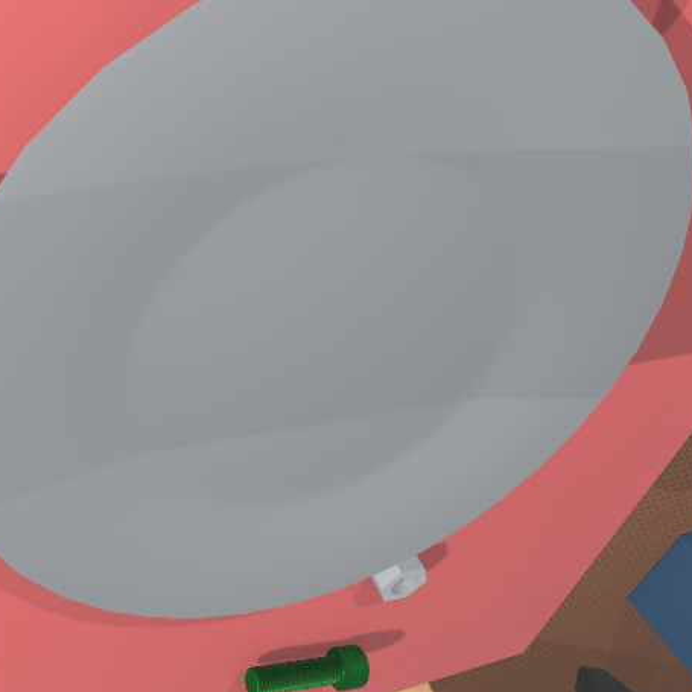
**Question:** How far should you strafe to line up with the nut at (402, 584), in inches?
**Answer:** Right 2.9 in

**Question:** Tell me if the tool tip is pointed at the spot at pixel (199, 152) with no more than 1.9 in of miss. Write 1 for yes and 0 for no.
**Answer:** 0

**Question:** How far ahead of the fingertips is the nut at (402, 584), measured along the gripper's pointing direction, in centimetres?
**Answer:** 21.7 cm

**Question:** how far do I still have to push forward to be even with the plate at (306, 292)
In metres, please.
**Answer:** 0.125 m

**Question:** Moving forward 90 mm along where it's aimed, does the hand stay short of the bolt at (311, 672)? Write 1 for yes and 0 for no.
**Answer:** 1

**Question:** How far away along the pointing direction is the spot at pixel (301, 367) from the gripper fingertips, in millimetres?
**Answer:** 137 mm

